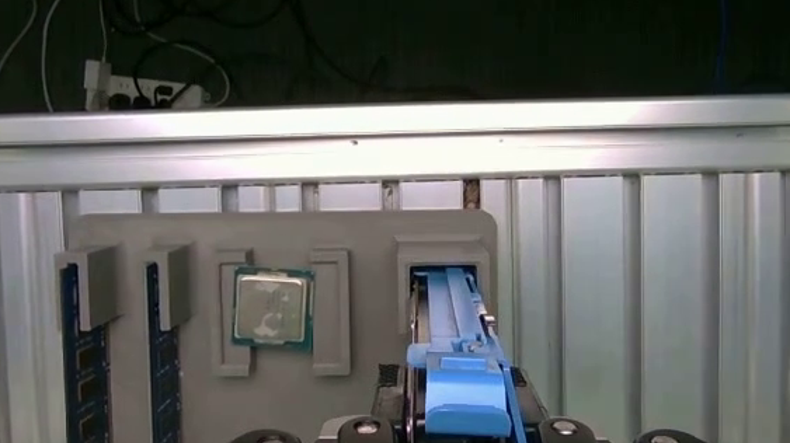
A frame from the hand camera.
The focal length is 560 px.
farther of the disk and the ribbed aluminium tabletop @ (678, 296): the ribbed aluminium tabletop
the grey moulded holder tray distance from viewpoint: 26.7 centimeters
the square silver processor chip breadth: 3.3 centimeters
